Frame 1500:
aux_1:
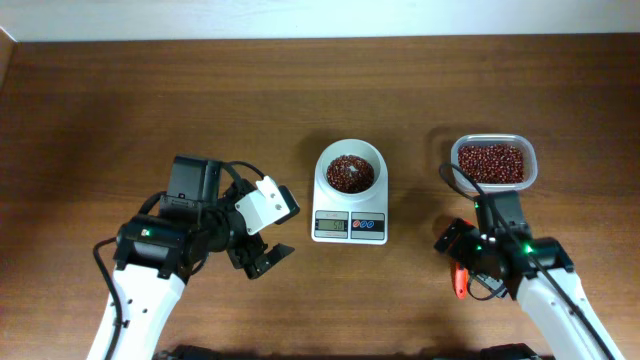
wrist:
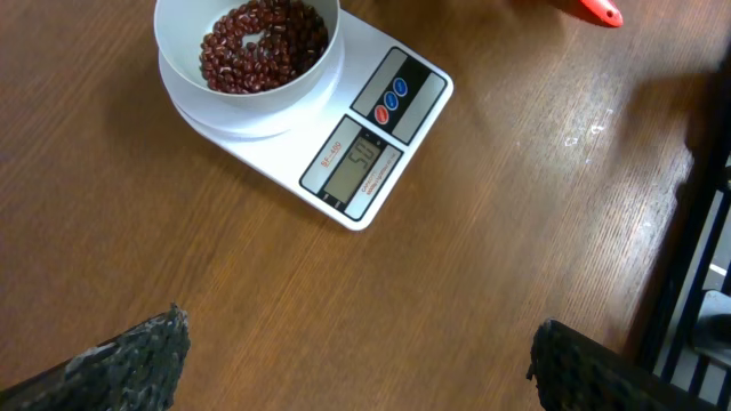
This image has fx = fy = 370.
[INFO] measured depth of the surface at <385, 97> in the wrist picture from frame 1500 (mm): 299
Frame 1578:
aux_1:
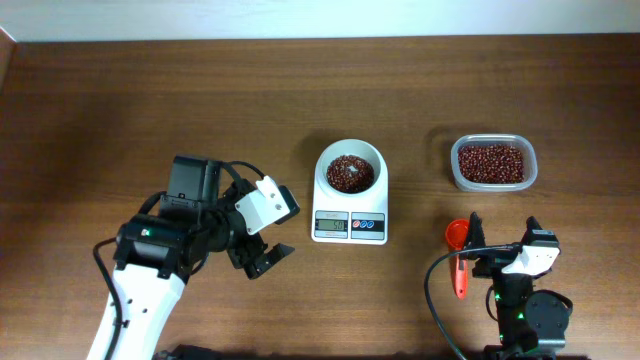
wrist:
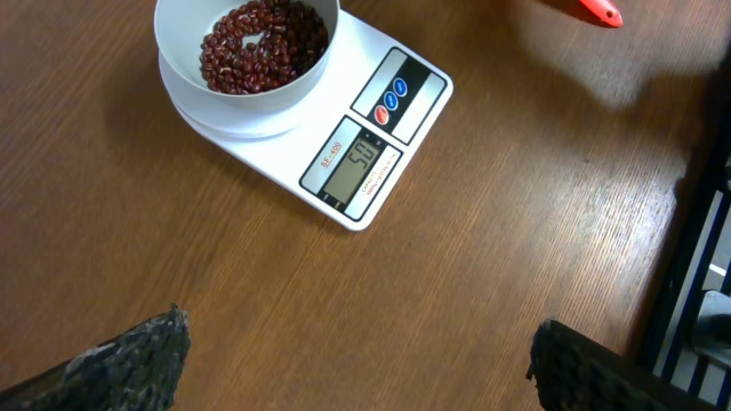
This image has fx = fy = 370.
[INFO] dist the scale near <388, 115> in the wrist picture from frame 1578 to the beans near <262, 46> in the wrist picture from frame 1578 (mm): 108
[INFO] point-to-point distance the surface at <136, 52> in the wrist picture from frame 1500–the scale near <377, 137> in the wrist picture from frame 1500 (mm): 231
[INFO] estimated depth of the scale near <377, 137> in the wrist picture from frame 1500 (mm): 294
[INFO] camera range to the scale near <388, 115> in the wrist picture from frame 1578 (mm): 298
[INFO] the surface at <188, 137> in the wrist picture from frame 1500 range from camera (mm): 311
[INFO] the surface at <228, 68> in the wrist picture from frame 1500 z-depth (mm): 273
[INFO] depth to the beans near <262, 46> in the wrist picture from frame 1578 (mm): 276
